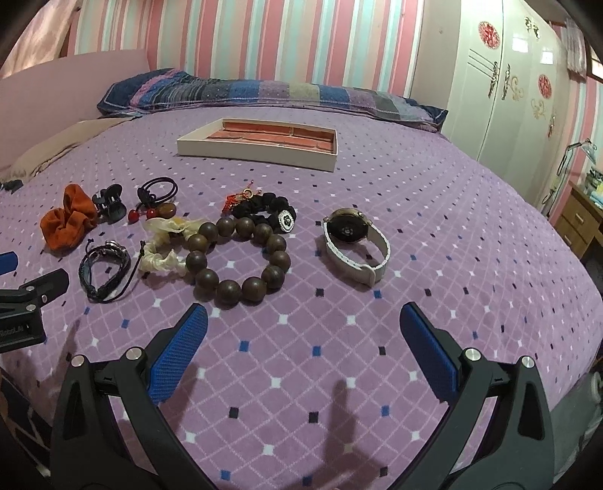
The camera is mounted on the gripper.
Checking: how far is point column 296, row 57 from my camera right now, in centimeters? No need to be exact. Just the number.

140

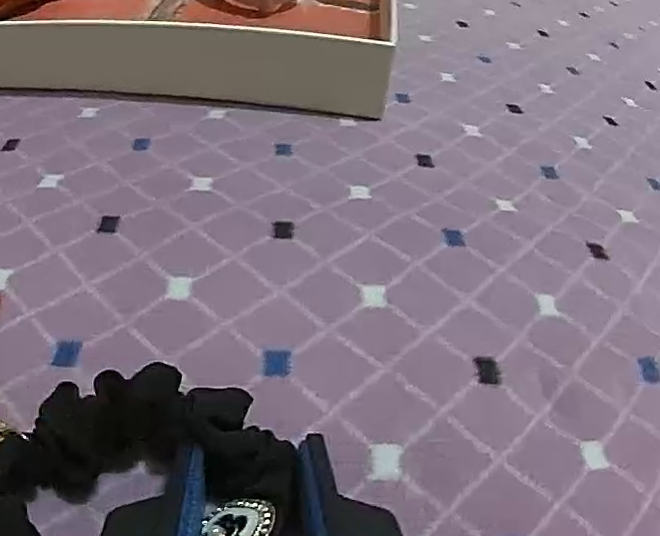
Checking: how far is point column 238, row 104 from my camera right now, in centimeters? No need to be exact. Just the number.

25

